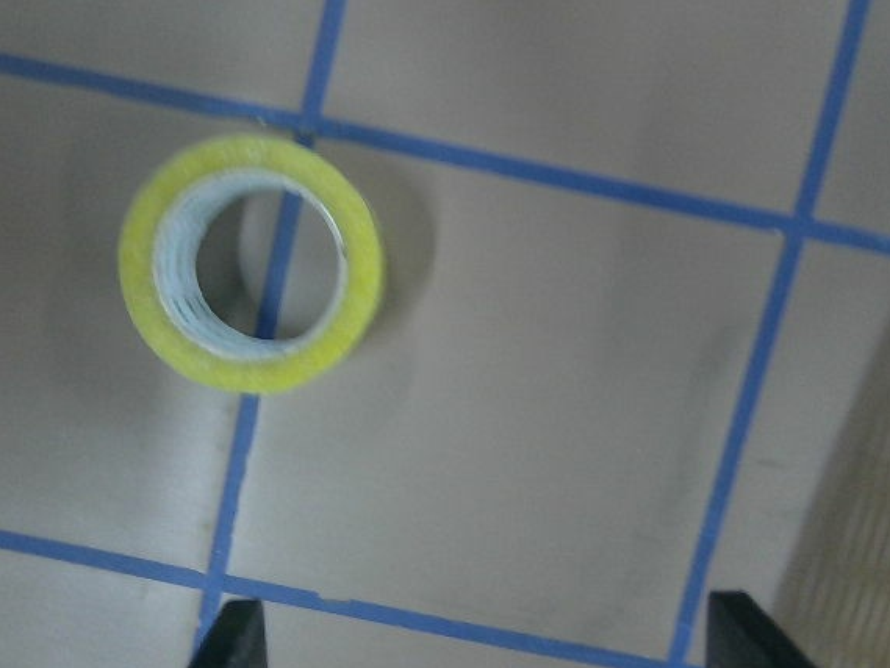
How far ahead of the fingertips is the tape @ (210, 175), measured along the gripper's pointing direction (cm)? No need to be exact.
15 cm
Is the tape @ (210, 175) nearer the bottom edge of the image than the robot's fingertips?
no
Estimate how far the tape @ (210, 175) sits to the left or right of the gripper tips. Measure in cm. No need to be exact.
10 cm left
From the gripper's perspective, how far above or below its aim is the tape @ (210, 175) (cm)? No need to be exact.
12 cm up
